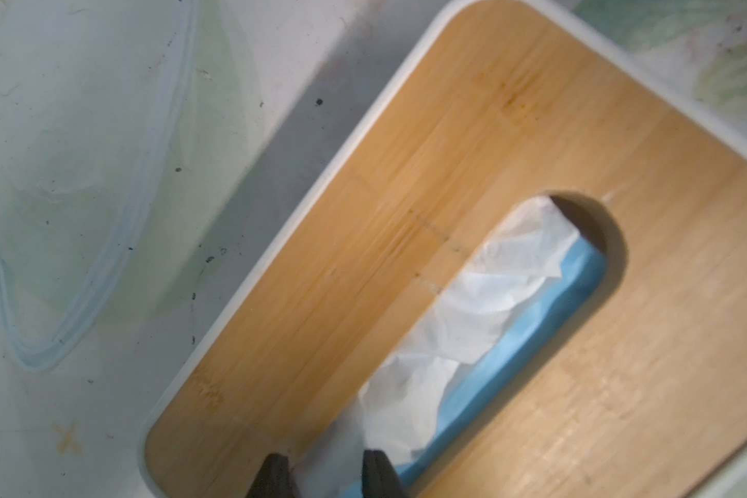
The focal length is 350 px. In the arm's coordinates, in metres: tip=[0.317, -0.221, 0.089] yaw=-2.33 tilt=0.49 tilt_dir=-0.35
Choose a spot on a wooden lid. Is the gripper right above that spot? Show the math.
Wooden lid: pixel (485, 115)
Going straight down, the gripper lands at: (329, 449)
Offset right in the picture ≈ 0.043 m
Offset up in the picture ≈ 0.086 m
Picture right, in the arm's axes = (cos(yaw), sin(yaw)) = (cos(-2.33), sin(-2.33)) = (-0.688, -0.725)
Picture up, in the arm's axes = (-sin(yaw), cos(yaw)) = (0.725, -0.688)
Move = offset right × picture right + offset up × picture up = 0.043 × (-0.688, -0.725) + 0.086 × (0.725, -0.688) = (0.033, -0.090) m
New position = tip + move = (0.317, -0.221) + (0.033, -0.090) = (0.350, -0.311) m
Length of the move = √(0.033² + (-0.090)²) = 0.096 m
Lined up (within 0.02 m)? 0.096 ≥ 0.02, so no
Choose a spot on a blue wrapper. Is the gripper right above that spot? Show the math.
Blue wrapper: pixel (539, 314)
Going straight down, the gripper lands at: (329, 449)
Offset right in the picture ≈ 0.056 m
Offset up in the picture ≈ 0.037 m
Picture right, in the arm's axes = (cos(yaw), sin(yaw)) = (cos(-2.33), sin(-2.33)) = (-0.688, -0.725)
Picture up, in the arm's axes = (-sin(yaw), cos(yaw)) = (0.725, -0.688)
Move = offset right × picture right + offset up × picture up = 0.056 × (-0.688, -0.725) + 0.037 × (0.725, -0.688) = (-0.012, -0.066) m
New position = tip + move = (0.317, -0.221) + (-0.012, -0.066) = (0.305, -0.287) m
Length of the move = √((-0.012)² + (-0.066)²) = 0.067 m
Lined up (within 0.02 m)? 0.067 ≥ 0.02, so no
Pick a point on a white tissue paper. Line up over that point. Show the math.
White tissue paper: pixel (459, 314)
Going straight down, the gripper lands at: (329, 449)
Offset right in the picture ≈ 0.036 m
Offset up in the picture ≈ 0.037 m
Picture right, in the arm's axes = (cos(yaw), sin(yaw)) = (cos(-2.33), sin(-2.33)) = (-0.688, -0.725)
Picture up, in the arm's axes = (-sin(yaw), cos(yaw)) = (0.725, -0.688)
Move = offset right × picture right + offset up × picture up = 0.036 × (-0.688, -0.725) + 0.037 × (0.725, -0.688) = (0.002, -0.052) m
New position = tip + move = (0.317, -0.221) + (0.002, -0.052) = (0.319, -0.273) m
Length of the move = √(0.002² + (-0.052)²) = 0.052 m
Lined up to begin with (within 0.02 m)? 0.052 ≥ 0.02, so no
